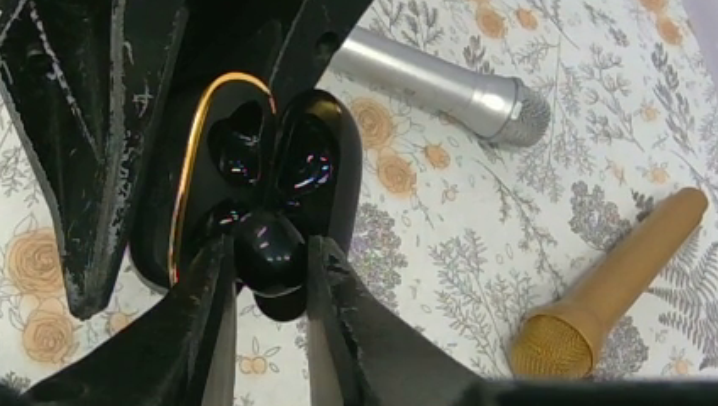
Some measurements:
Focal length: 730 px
**distance from camera to point (x=331, y=298), in metres?**
0.109 m

**Report the depth value at point (x=320, y=186). I need it in metres.**
0.164 m

**What's the depth to point (x=154, y=159), in metres?**
0.165 m

**Find the distance between point (x=124, y=73) and the camera. I need it in metres.**
0.157 m

**which one closer to camera, point (x=710, y=213) or point (x=43, y=132)?**
point (x=43, y=132)

**Can you tell if point (x=302, y=158) is more than 0.082 m away from the camera? (yes/no)**
yes

